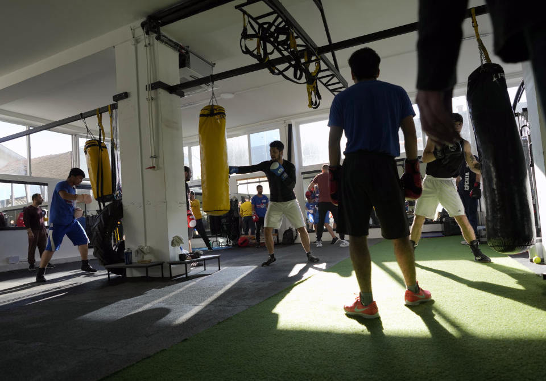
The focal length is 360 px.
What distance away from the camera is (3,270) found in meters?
8.48

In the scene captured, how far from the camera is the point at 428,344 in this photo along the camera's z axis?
1.76m

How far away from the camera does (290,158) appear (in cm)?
1131

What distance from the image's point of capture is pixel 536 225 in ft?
17.0

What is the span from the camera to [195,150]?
13133 millimetres

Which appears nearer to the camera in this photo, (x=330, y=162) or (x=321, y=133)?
(x=330, y=162)

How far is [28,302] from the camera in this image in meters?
3.93

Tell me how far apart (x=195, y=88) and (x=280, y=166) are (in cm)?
344

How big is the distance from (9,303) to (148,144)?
101 inches

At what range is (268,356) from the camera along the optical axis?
1.78m

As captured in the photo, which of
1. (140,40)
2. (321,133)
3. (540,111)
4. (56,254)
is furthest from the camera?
(321,133)

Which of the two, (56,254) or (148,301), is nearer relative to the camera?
(148,301)

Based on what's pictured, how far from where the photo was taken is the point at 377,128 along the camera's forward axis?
92.2 inches

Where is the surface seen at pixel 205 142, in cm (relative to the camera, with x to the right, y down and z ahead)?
(-79, -56, 421)

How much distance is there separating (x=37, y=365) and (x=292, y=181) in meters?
3.77

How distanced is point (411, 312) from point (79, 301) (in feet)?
10.7

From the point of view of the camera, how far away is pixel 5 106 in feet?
28.8

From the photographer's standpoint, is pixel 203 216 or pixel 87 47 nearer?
pixel 87 47

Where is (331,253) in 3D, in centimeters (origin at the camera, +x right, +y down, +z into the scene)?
(105, 113, 649)

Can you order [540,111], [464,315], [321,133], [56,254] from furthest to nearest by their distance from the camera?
1. [321,133]
2. [56,254]
3. [540,111]
4. [464,315]

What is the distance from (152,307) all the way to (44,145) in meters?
9.24

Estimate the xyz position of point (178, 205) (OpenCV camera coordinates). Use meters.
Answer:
(-1.40, 0.22, 5.32)

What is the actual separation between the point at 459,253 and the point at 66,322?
478 centimetres
